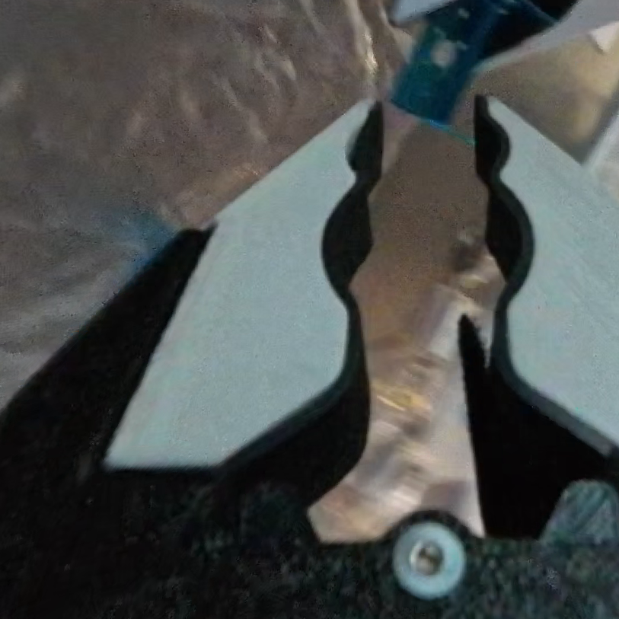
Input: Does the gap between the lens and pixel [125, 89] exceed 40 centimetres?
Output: No
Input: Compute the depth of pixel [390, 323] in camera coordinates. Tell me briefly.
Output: It's about 32.1 centimetres away.
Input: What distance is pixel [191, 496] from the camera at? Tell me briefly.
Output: Depth: 7.0 centimetres.
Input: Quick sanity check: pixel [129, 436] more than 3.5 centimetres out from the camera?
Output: Yes
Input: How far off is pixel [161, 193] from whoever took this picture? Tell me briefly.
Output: 20.7 centimetres, roughly.
